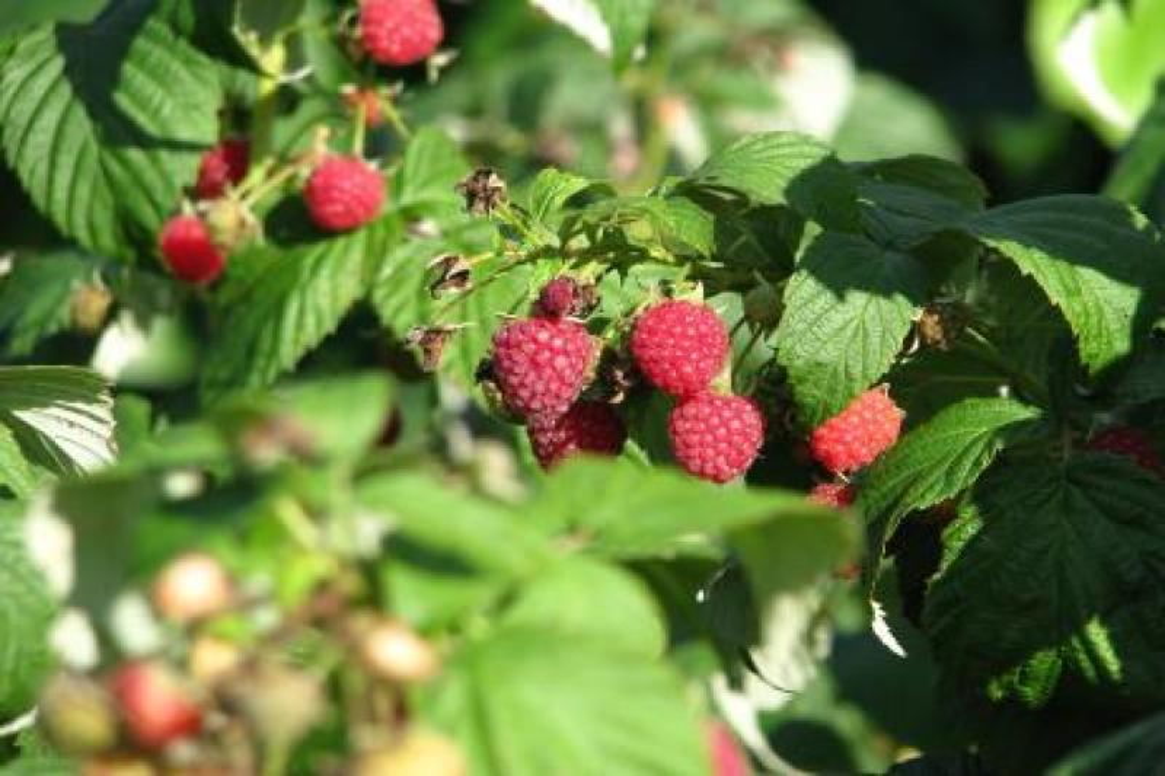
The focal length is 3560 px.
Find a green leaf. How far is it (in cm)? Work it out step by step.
Location: (667, 513)
Opposite edges: (533, 501), (848, 527)
Span in the image = √((848 − 533)² + (527 − 501)²) = 316 px
True span ≈ 5.2 cm
Distance = focal length × true span ÷ span in the image = 3560 × 5.2 ÷ 316 = 58.6 cm
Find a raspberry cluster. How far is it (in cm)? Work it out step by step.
Location: (554, 380)
Opposite edges: (539, 296), (577, 454)
Span in the image = √((577 − 539)² + (454 − 296)²) = 163 px
True span ≈ 3.4 cm
Distance = focal length × true span ÷ span in the image = 3560 × 3.4 ÷ 163 = 74.3 cm
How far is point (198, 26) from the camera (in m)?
0.914
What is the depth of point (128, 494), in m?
0.576
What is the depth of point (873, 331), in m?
0.752
